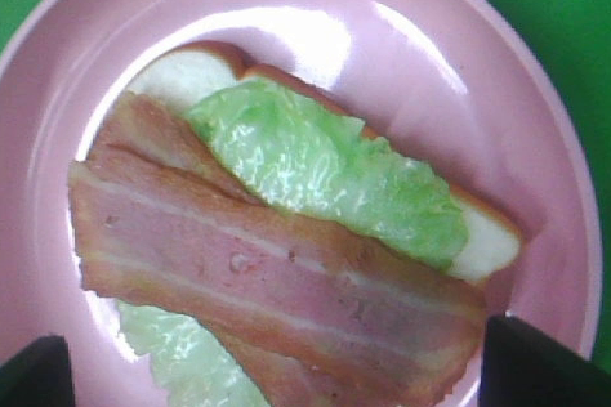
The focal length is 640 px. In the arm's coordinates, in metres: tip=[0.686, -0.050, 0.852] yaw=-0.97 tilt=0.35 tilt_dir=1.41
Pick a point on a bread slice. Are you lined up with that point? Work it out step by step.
Bread slice: pixel (196, 68)
Going straight down, the gripper lands at: (318, 288)
Gap right in the image ≈ -0.041 m
Gap up in the image ≈ 0.063 m
Image right, in the arm's axes = (cos(yaw), sin(yaw)) = (cos(-0.97), sin(-0.97)) = (0.565, -0.825)
Image up, in the arm's axes = (-sin(yaw), cos(yaw)) = (0.825, 0.565)
Move = gap right × image right + gap up × image up = -0.041 × (0.565, -0.825) + 0.063 × (0.825, 0.565) = (0.029, 0.069) m
Goal = tip + move = (0.686, -0.050) + (0.029, 0.069) = (0.715, 0.019) m
Length of the move = √(0.029² + 0.069²) = 0.075 m
Lined up (within 0.02 m)? 0.075 ≥ 0.02, so no
